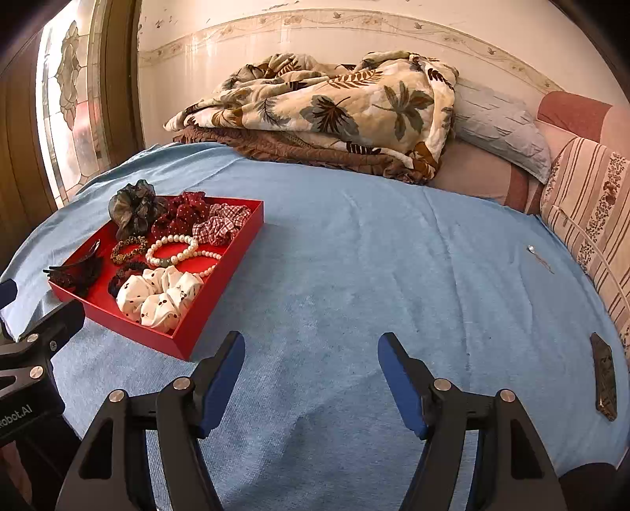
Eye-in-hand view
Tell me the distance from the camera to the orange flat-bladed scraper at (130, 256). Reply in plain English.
I can't find the orange flat-bladed scraper in this picture.
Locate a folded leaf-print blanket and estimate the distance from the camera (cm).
(335, 114), 47.4 cm
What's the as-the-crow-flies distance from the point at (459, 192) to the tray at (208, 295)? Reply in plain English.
Straight-line distance, the point at (459, 192) to the tray at (208, 295): 65.4 cm.
